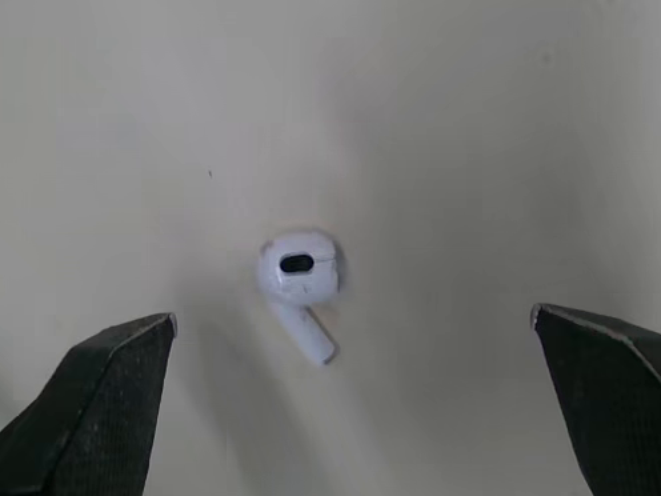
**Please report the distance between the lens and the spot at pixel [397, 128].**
Around 0.103 m.

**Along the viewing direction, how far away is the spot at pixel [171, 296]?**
It's 0.111 m away.

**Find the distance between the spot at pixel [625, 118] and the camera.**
Maybe 0.102 m.

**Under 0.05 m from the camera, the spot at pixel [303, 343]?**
no

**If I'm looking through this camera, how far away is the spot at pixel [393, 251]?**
About 0.108 m.

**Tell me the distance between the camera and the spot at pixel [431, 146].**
0.103 m or so.

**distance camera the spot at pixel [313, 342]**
Around 0.113 m.

